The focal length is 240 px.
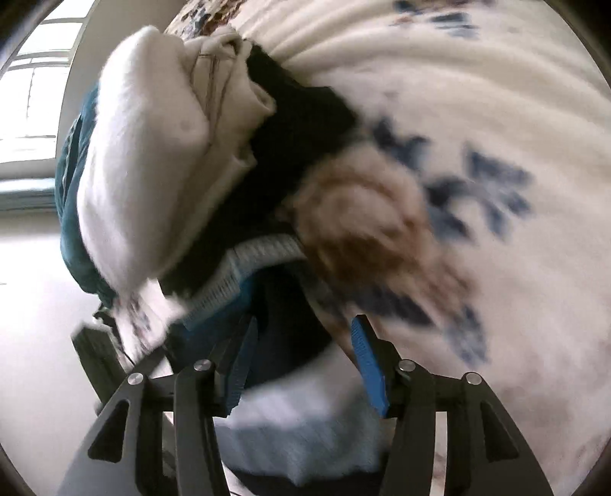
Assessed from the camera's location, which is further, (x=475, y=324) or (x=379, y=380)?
(x=475, y=324)

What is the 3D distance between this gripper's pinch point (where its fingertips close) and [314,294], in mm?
43

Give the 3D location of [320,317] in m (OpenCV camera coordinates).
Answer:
(0.011, 0.042, 0.168)

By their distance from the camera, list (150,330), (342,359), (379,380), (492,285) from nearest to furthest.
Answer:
(379,380), (492,285), (342,359), (150,330)

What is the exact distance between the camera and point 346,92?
14.5 cm

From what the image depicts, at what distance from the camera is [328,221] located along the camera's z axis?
16.3 cm

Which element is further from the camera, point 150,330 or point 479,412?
point 150,330

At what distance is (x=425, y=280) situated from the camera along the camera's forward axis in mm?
125

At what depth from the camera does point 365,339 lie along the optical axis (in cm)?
9.8

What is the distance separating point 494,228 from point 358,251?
0.298ft

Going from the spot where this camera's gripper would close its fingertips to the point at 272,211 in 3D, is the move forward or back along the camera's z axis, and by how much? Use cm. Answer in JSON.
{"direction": "forward", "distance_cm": 5.4}

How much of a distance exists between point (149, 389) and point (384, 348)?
0.313 feet

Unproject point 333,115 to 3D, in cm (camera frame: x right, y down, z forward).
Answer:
(2.0, -10.8, 14.8)

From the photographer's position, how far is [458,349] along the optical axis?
11.1 centimetres

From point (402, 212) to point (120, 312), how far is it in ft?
2.97

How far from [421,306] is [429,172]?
0.08 m

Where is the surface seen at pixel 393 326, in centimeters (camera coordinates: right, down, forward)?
(5.6, 4.2, 13.8)

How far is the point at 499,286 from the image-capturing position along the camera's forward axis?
9.9cm

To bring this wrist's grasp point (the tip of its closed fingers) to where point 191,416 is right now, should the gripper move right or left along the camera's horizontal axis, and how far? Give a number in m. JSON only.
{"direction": "left", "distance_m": 0.034}

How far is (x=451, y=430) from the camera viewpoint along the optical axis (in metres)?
0.05

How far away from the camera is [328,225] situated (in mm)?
163

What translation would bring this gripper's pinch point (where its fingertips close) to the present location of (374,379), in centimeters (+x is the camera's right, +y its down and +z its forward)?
(2.5, 0.9, -5.0)

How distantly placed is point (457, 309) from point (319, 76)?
208 mm

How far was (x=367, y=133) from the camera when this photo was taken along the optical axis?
0.14 meters

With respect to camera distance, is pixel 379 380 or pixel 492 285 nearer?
pixel 379 380

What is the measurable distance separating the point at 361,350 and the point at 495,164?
134 millimetres

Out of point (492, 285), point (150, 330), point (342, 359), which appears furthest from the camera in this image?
point (150, 330)
